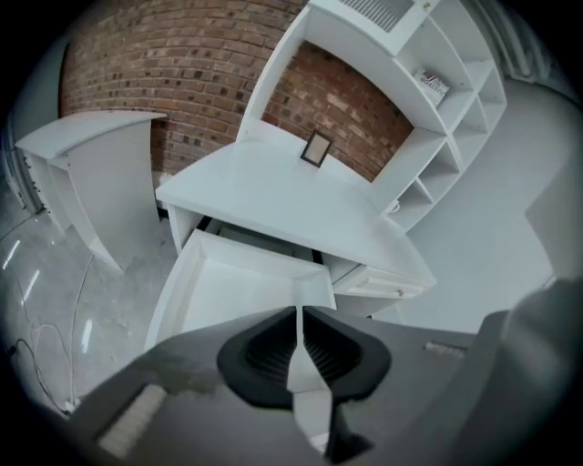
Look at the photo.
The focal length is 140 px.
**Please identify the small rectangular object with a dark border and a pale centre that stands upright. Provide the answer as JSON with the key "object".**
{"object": "picture frame"}

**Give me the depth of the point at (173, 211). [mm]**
Roughly 175 mm from the viewpoint.

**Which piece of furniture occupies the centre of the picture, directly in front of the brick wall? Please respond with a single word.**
Desk

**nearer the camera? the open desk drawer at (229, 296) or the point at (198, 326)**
The point at (198, 326), it seems.

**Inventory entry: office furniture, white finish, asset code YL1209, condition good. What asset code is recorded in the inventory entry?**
The recorded asset code is YL1209.

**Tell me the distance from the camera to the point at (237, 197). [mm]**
Somewhere near 204 mm.

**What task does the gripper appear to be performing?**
Opening or closing a drawer

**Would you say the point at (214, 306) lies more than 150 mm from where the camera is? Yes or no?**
Yes

